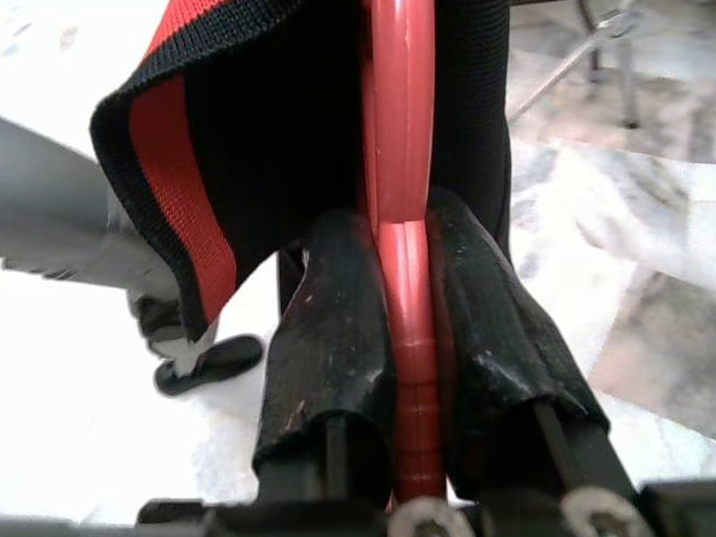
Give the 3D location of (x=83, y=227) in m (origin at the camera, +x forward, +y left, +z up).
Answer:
(0.278, 0.165, 0.025)

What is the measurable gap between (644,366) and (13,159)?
97.8 cm

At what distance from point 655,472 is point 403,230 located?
92.9cm

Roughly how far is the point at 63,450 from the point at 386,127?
920 millimetres

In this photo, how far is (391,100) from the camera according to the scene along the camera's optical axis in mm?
64

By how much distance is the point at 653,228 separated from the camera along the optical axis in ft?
3.299

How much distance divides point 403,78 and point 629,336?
98.8 centimetres

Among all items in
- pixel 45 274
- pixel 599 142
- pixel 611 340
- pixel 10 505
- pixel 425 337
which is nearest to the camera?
pixel 425 337

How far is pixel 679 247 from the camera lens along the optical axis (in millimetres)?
986

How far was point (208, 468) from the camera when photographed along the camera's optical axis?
2.447ft

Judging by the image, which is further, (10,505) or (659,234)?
(659,234)

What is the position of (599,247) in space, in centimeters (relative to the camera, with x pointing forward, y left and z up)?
(97.8, -50.7, 4.5)

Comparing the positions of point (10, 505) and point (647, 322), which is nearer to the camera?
point (10, 505)

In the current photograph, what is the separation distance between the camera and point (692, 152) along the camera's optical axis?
3.638ft

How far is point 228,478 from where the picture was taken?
739mm

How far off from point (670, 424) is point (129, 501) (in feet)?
3.020

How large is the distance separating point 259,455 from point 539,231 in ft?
3.310

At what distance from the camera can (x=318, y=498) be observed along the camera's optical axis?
64 mm

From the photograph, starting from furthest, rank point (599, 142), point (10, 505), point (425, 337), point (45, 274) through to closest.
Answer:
point (599, 142) → point (10, 505) → point (45, 274) → point (425, 337)

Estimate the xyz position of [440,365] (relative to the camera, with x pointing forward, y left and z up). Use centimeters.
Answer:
(6.4, -1.1, -1.3)

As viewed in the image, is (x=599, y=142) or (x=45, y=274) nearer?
(x=45, y=274)

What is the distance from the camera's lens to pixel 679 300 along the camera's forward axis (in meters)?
0.930

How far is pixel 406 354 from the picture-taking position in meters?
0.066
